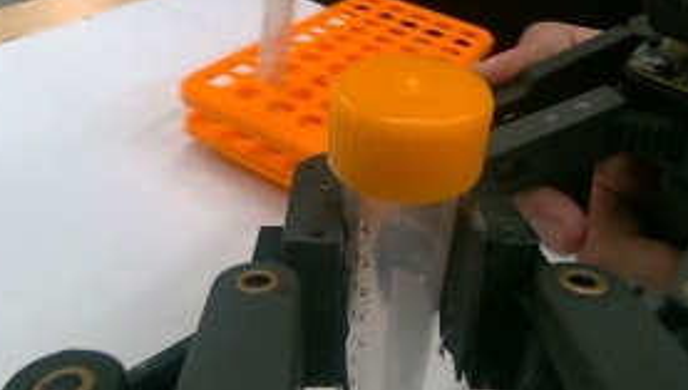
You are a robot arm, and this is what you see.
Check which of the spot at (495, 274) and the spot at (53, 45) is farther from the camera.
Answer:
The spot at (53, 45).
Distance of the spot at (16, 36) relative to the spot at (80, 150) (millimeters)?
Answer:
206 mm.
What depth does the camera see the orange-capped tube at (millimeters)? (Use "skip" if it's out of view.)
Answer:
83 mm.
